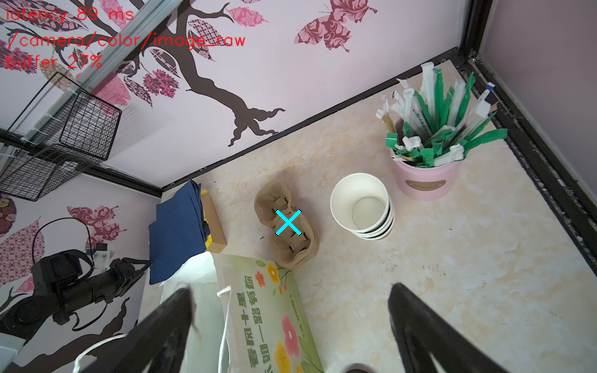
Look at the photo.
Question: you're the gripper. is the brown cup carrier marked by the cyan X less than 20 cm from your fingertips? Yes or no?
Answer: No

